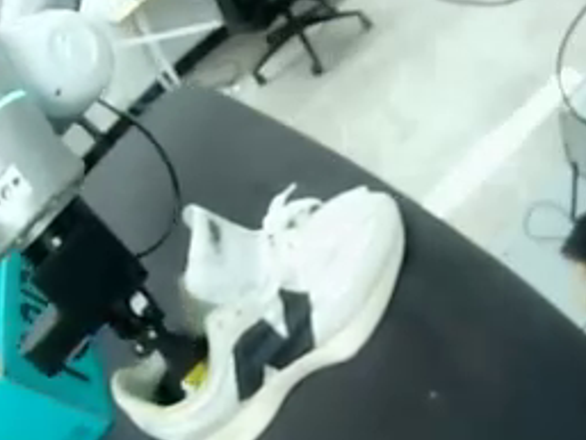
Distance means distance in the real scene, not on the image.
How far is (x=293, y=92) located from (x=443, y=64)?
0.750 m

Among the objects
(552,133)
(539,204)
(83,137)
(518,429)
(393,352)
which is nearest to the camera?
(518,429)

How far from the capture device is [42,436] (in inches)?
17.85

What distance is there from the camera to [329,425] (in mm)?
361

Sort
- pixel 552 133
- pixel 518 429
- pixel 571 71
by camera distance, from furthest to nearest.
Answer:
pixel 571 71
pixel 552 133
pixel 518 429

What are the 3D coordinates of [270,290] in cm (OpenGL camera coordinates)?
(-1.7, -5.3, -35.8)

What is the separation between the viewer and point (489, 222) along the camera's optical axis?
1278 millimetres

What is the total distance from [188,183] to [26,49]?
42.8 centimetres

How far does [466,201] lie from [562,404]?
3.789 ft

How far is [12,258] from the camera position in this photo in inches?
23.36

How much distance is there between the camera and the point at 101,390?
0.531 m

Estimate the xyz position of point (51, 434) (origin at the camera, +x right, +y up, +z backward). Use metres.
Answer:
(-0.281, -0.228, -0.459)

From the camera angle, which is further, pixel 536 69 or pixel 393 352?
pixel 536 69

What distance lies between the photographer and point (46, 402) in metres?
0.439

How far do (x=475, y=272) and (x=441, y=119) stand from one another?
139.1 centimetres

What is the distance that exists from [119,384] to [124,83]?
3.154m

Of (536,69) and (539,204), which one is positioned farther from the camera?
(536,69)

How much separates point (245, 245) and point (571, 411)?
0.261 metres

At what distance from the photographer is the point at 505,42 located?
1.757 meters

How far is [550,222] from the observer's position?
1.065 m

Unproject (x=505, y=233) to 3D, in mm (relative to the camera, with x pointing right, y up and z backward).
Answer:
(572, -20, -1222)

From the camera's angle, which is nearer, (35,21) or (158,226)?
(35,21)

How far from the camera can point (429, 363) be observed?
0.349 meters
